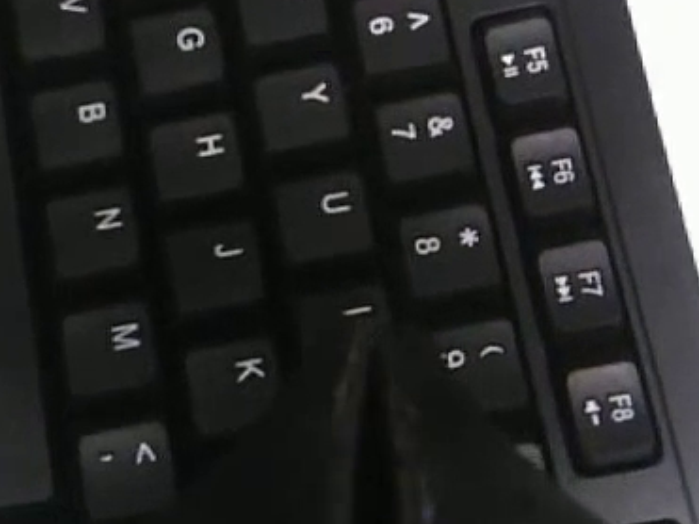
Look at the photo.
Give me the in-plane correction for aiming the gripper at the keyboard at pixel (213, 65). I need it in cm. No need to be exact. left: 3 centimeters, up: 4 centimeters
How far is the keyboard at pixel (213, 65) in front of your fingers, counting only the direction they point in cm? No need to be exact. 5 centimeters
